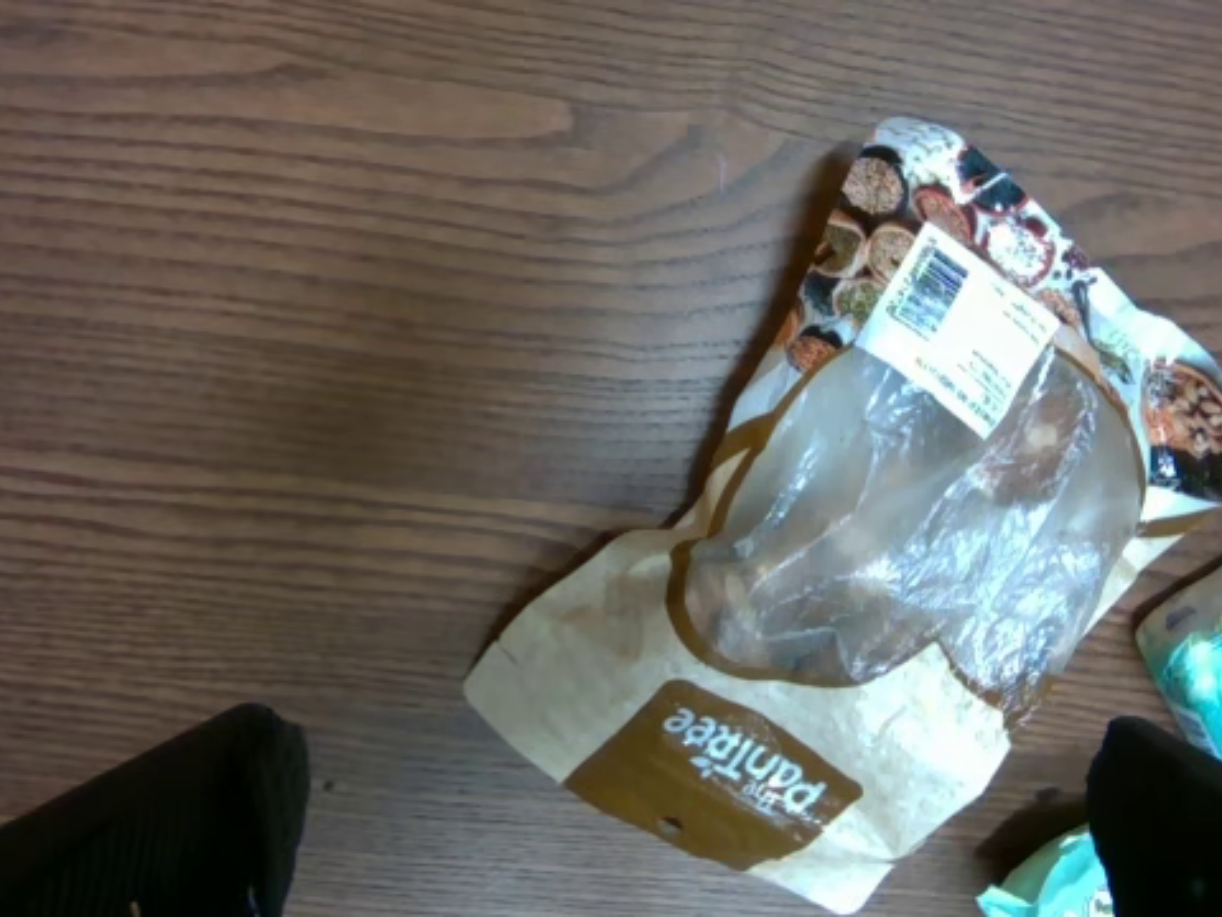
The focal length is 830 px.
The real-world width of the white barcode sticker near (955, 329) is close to 4.5cm.
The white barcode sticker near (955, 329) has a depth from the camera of 22.0cm.
